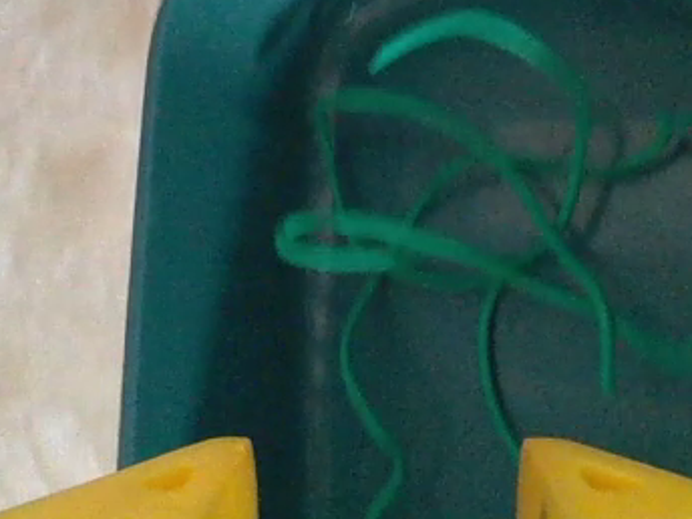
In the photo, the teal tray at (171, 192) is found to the left of the gripper.
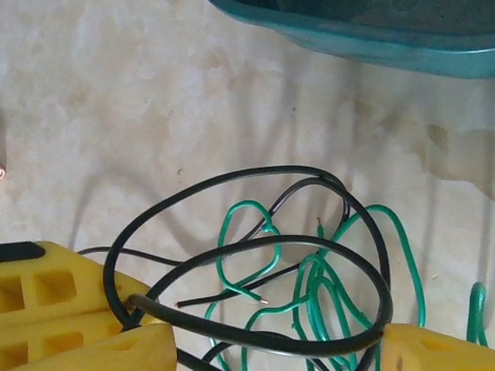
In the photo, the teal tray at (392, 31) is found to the right of the gripper.
